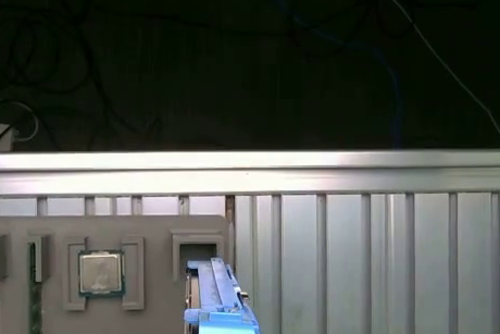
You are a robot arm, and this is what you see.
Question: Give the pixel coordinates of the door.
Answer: I can't find the door in this picture.

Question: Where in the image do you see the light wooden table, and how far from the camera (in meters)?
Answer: No light wooden table in view, so I can't say.

